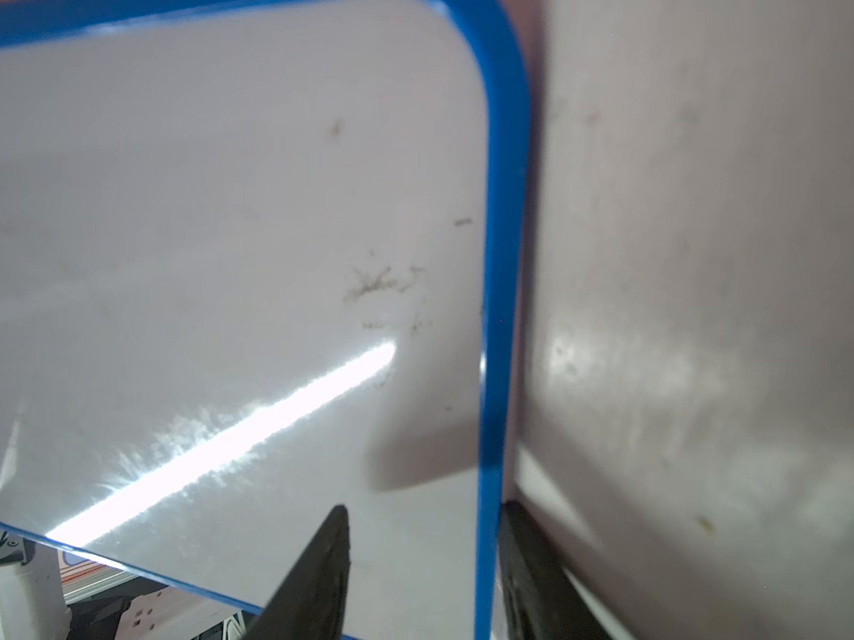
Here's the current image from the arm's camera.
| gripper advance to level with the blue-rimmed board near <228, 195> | 1.4 centimetres. |
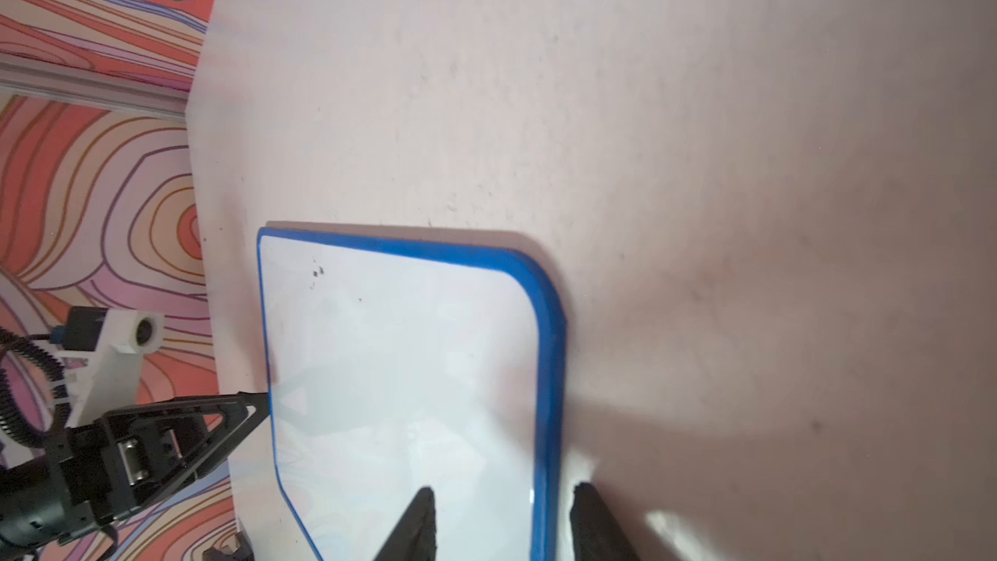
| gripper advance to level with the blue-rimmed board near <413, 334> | 6.3 centimetres. |
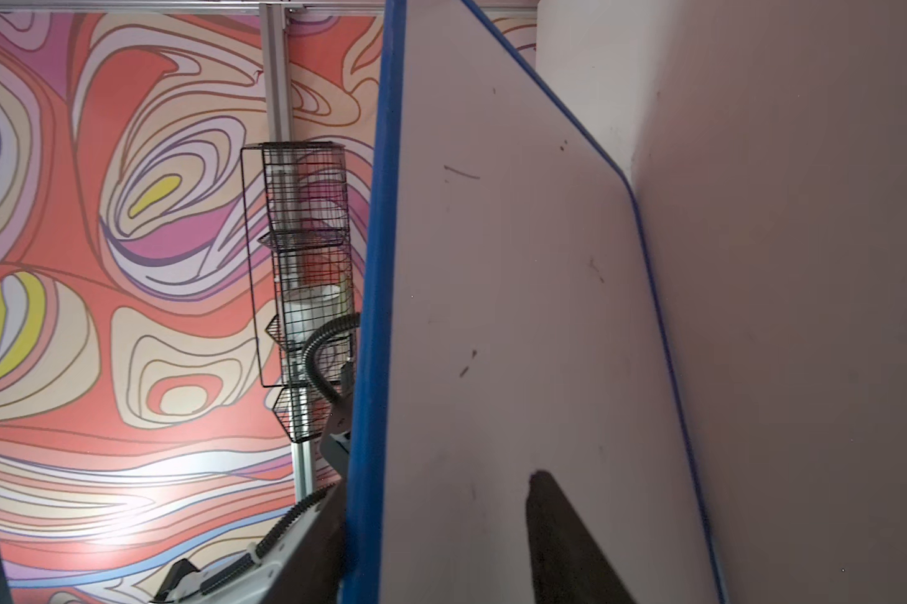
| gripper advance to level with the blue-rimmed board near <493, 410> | 1.9 centimetres. |
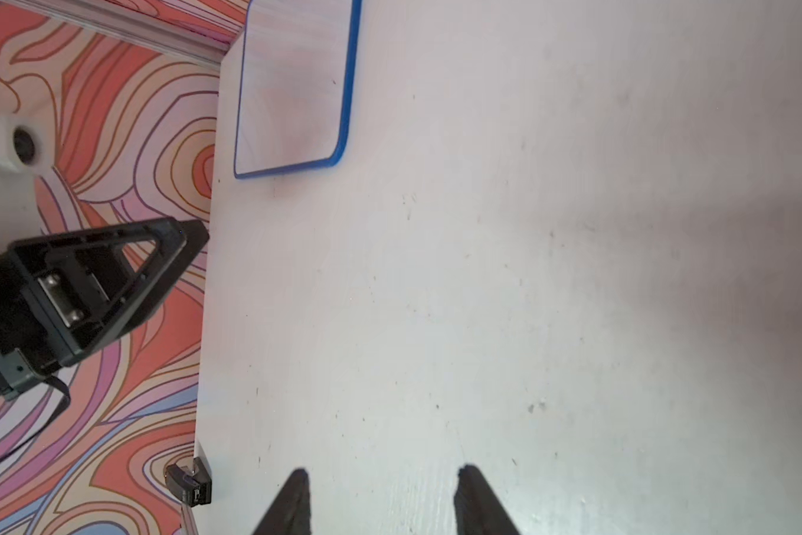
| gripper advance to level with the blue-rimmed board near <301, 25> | 36.1 centimetres. |
